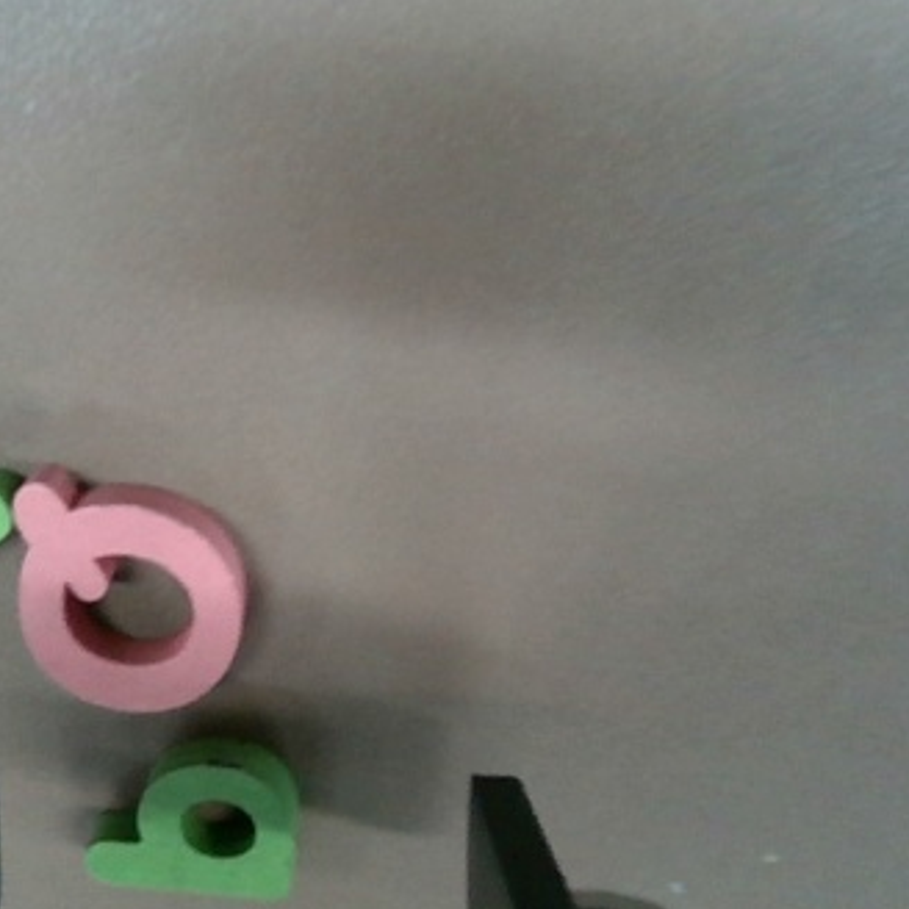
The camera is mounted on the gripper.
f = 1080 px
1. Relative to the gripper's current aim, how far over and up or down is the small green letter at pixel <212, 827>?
0.3 cm to the left, then 0.2 cm up
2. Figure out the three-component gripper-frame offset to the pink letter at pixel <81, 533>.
1.9 cm to the left, then 5.2 cm up, then 1.2 cm back
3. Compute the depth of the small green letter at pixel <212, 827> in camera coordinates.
approximately 17.0 cm
